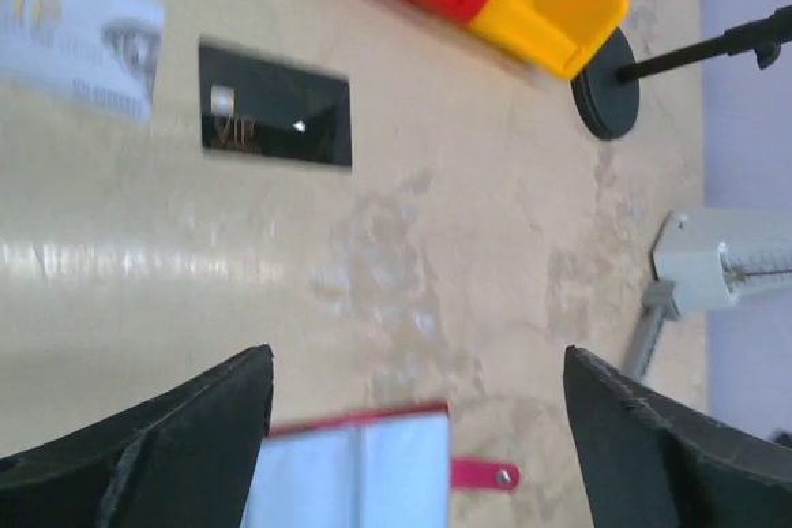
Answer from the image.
Q1. If the arm carries something sideways from the dark card at 265,108 to the silvery-grey card at 79,34, which direction does it move across the picture, right or left?
[A] left [B] right
A1. A

Q2. If every pixel's y is replaced by the image height minus y, which side of the dark card at 265,108 does the silvery-grey card at 79,34 land on, left or right?
[A] left [B] right
A2. A

